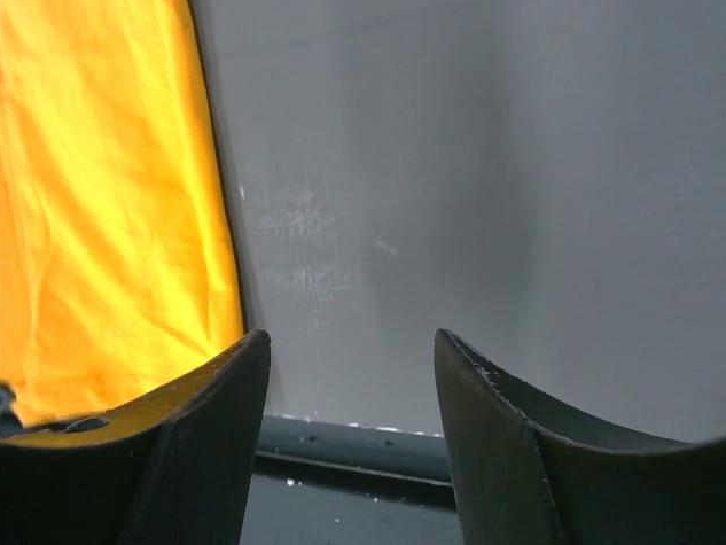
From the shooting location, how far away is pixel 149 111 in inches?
8.66

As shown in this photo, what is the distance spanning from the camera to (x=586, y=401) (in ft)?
0.589

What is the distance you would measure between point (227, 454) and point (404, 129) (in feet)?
0.444

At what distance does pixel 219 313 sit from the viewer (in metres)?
0.228

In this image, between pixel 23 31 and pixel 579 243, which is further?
pixel 23 31

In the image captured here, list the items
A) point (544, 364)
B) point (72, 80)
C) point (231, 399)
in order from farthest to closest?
point (72, 80)
point (544, 364)
point (231, 399)

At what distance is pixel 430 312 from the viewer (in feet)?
0.641

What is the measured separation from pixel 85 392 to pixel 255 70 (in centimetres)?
23.8

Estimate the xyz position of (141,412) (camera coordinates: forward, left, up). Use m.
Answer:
(0.079, 0.039, -0.025)

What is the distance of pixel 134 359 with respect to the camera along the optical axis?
26.8 centimetres

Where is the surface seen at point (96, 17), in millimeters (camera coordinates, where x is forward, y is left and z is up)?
(216, 129, 123)

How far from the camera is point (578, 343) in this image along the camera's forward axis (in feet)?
0.574

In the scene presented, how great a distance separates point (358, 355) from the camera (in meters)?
0.215

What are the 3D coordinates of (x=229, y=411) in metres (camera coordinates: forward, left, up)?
(0.100, 0.030, -0.031)

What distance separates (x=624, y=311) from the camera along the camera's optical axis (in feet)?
0.545

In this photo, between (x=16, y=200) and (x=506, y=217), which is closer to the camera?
(x=506, y=217)

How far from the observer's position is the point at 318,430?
0.246m

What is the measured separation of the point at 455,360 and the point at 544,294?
76 millimetres

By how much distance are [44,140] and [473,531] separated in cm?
29.1

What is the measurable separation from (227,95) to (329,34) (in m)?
0.057

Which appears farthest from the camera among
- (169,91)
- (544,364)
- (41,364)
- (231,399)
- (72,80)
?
(41,364)

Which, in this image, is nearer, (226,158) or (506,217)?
(506,217)
